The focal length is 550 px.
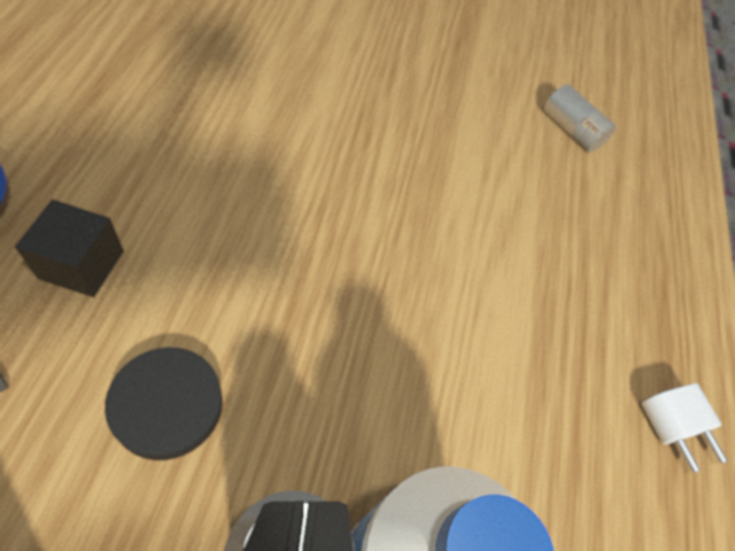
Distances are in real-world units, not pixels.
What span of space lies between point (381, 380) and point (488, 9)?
0.374m

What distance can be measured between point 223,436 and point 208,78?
26.5 centimetres

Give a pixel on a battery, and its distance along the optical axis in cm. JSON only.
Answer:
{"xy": [579, 118], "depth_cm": 41.4}

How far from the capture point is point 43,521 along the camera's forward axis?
0.251 meters

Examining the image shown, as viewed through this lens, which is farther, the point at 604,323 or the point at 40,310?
the point at 604,323

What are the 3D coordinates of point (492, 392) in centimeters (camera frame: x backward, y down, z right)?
(-31.5, 6.6, 7.1)

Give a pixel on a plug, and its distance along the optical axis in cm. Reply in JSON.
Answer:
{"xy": [683, 419], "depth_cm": 30.0}

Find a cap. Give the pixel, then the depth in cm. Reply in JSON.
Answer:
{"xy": [163, 403], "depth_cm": 27.2}

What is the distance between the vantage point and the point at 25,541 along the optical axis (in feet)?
0.807

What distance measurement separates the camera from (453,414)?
0.304m

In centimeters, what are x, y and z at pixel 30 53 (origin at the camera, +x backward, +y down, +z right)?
(-39.5, -15.9, -24.2)

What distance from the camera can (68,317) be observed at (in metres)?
0.301

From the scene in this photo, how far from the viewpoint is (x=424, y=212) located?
0.373 meters

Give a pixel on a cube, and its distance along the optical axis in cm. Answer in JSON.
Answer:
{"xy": [71, 248], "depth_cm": 28.5}

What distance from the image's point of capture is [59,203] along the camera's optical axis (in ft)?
0.975

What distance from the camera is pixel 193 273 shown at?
12.80 inches

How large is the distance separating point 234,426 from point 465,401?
0.414 ft

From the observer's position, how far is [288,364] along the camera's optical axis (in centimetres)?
30.5

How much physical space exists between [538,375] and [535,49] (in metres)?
0.306

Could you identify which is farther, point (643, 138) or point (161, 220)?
point (643, 138)

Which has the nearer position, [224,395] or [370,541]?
[370,541]
